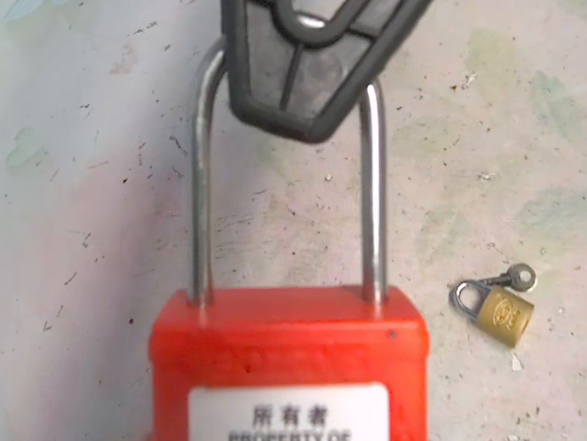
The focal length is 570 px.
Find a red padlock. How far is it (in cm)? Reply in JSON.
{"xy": [290, 389], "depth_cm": 7.7}
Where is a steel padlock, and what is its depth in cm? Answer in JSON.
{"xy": [500, 315], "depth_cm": 26.9}
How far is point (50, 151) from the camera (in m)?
0.441
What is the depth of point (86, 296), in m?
0.368
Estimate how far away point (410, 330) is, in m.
0.078
